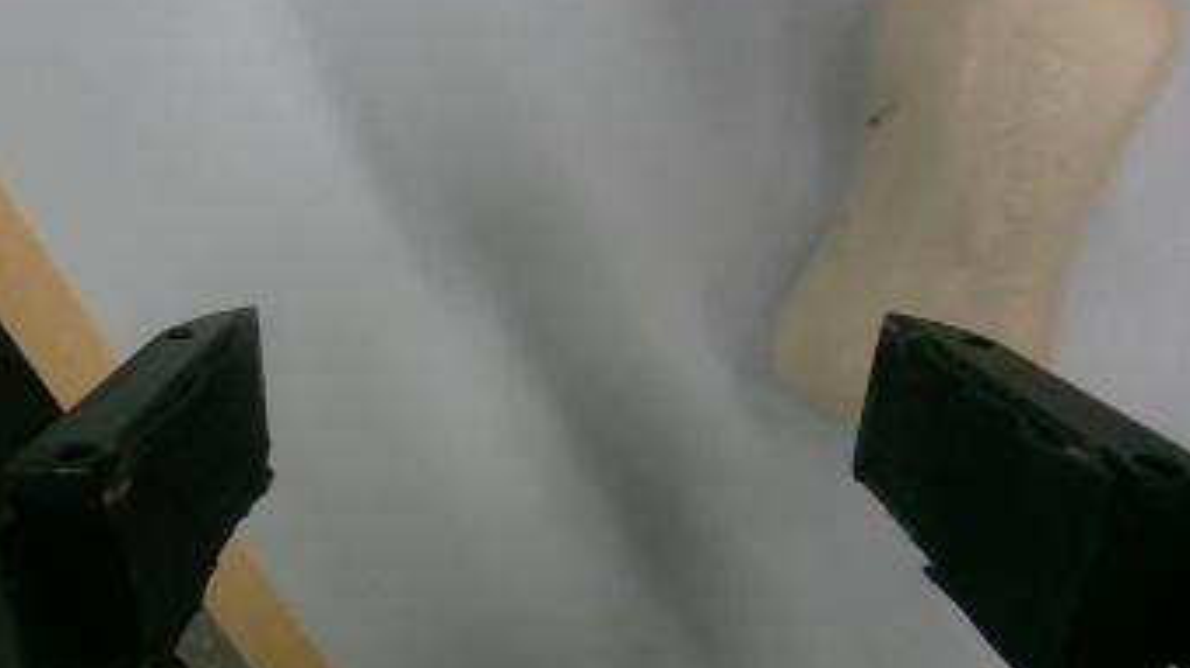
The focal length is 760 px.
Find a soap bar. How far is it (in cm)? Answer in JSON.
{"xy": [1030, 12], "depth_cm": 12.3}
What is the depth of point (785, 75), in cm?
15.6
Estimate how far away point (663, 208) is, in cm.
16.3
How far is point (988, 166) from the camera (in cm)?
12.8
